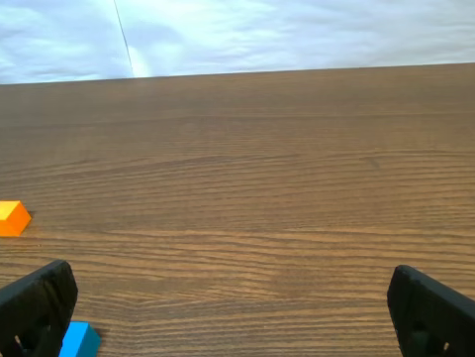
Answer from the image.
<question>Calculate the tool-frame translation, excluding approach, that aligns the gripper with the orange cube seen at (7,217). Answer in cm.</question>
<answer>left: 22.7 centimetres and down: 10.9 centimetres</answer>
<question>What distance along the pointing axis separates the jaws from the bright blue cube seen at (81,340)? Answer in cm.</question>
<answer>6.6 centimetres</answer>
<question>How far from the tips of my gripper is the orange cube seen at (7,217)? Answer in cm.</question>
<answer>31.4 centimetres</answer>
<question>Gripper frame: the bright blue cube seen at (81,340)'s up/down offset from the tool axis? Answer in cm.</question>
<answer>down: 12.4 centimetres</answer>
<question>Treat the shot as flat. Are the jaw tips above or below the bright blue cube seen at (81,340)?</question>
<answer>above</answer>
